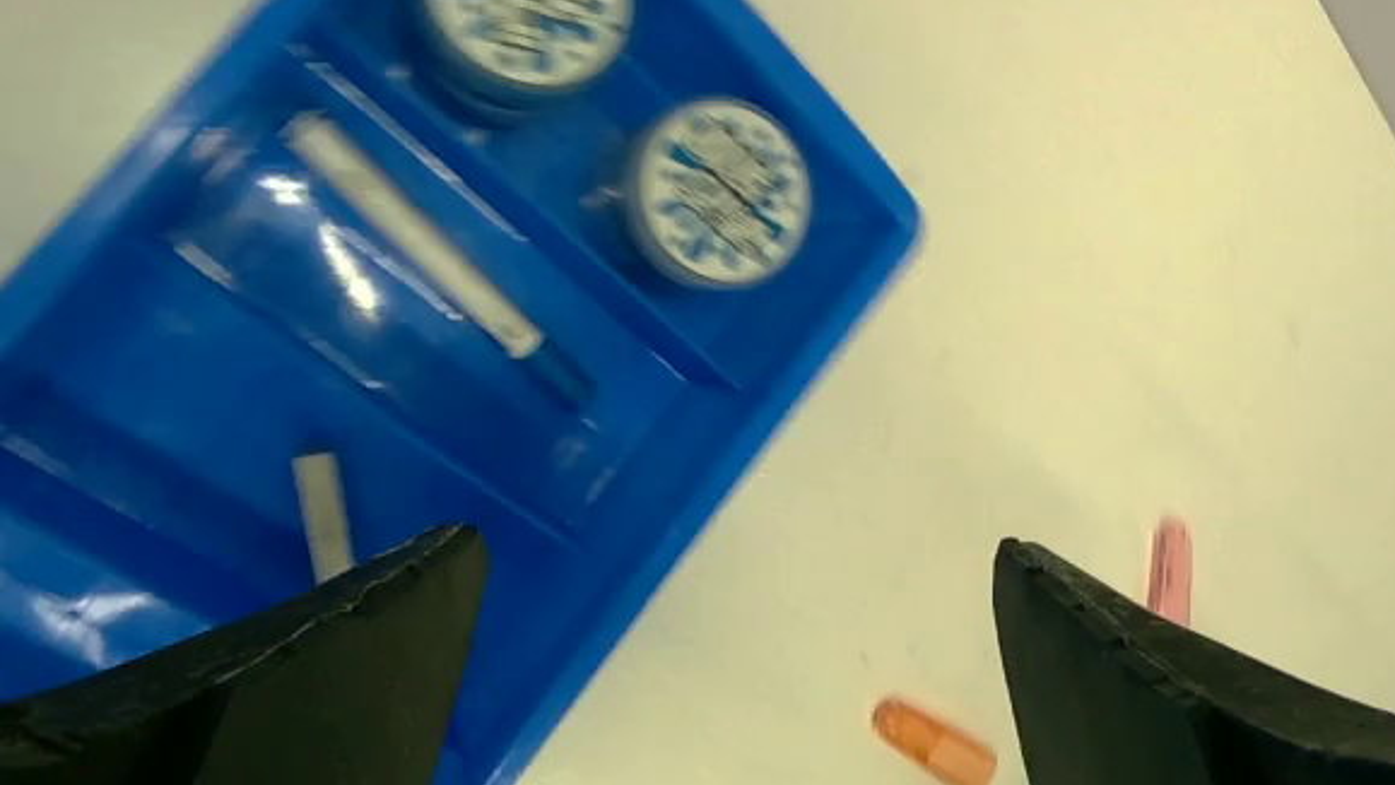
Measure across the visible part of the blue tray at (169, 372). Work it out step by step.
Physical span ≈ 19.2 cm
Edge pixels: (131, 147), (678, 553)
Apparent span = √((678 − 131)² + (553 − 147)²) = 681 px
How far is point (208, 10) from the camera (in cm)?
30.7
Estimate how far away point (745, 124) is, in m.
0.318
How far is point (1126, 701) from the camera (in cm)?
9.3
